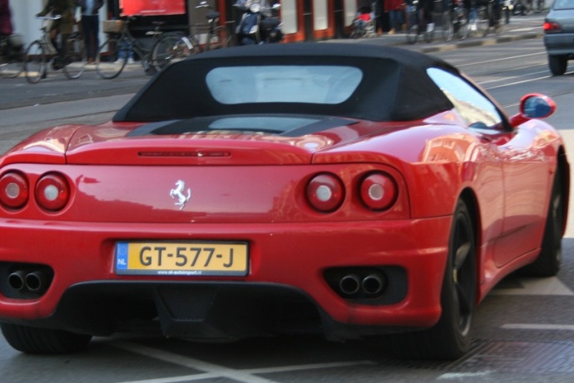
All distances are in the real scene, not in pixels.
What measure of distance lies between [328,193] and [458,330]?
822 millimetres

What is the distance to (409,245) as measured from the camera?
526 cm

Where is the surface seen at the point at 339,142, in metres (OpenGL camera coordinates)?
(0.19, 0.18, -5.39)

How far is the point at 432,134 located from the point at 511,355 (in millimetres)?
920

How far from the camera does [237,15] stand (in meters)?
34.2

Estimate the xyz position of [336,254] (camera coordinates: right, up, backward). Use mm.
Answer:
(173, -220, -5209)

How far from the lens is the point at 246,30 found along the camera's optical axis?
2850 centimetres

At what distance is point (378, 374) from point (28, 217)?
1428 mm

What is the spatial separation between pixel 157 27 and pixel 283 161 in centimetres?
2464

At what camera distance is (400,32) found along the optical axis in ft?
130

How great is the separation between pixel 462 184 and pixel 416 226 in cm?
48

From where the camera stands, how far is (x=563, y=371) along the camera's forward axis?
5.56 meters

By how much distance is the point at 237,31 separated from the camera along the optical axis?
94.6 ft

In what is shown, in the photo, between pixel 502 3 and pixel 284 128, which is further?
pixel 502 3

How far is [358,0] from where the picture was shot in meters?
40.2

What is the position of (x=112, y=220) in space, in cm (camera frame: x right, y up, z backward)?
(-63, -10, -538)

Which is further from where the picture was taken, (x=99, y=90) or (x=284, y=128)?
(x=99, y=90)

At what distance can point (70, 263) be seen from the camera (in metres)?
5.43

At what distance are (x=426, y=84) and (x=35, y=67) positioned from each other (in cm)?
2200

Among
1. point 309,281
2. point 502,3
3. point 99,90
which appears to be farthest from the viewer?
point 502,3

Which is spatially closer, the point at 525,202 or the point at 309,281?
the point at 309,281

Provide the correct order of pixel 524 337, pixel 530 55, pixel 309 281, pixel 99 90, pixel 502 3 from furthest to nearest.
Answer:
pixel 502 3 → pixel 530 55 → pixel 99 90 → pixel 524 337 → pixel 309 281

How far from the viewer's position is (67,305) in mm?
5490
